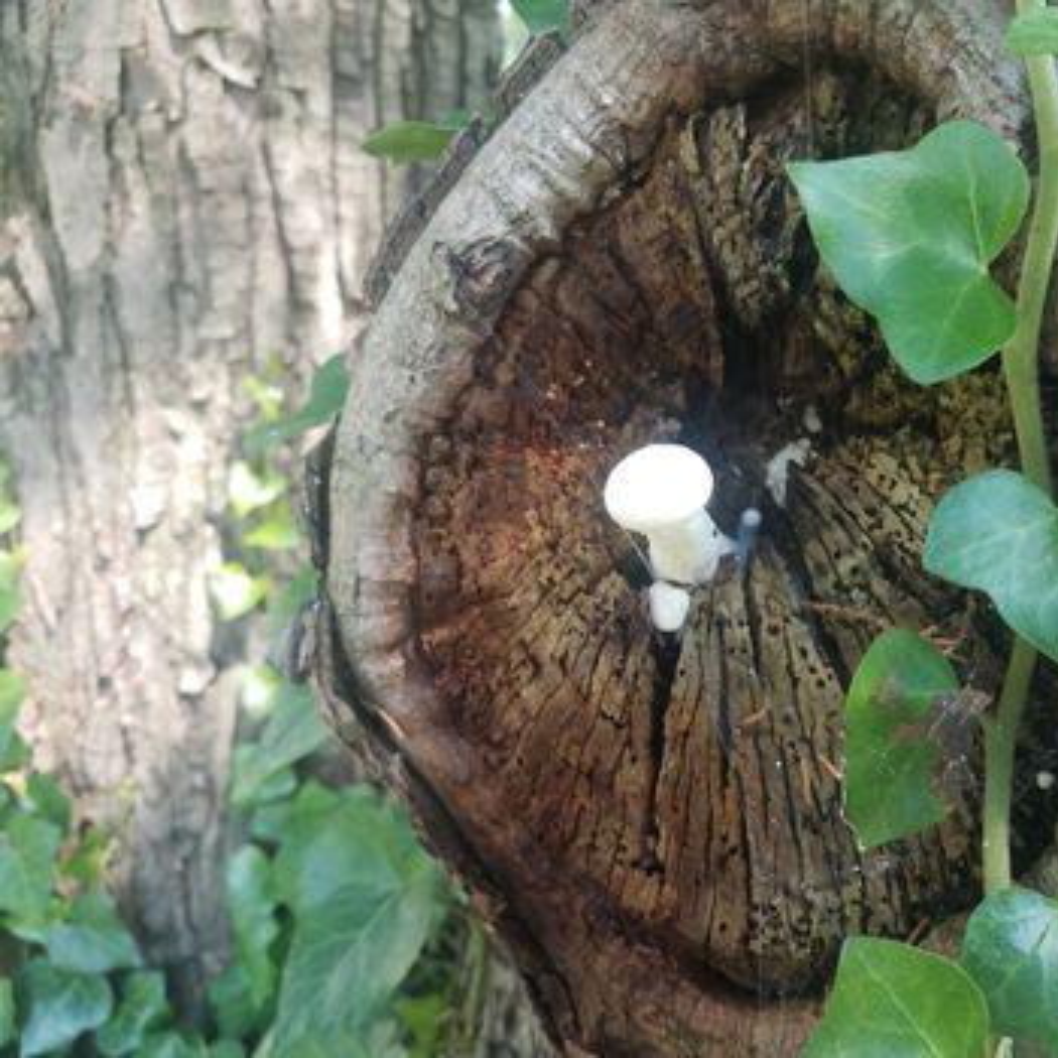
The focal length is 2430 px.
The vine stem at x=1029, y=412 is approximately 0.6 cm in width.
Measured across, the ivy leaf at x=923, y=243 comes to 4.2 cm.
The real width of the white mushroom at x=669, y=512 is roughly 1.9 cm.
The depth of the vine stem at x=1029, y=412 is 46.5 cm.
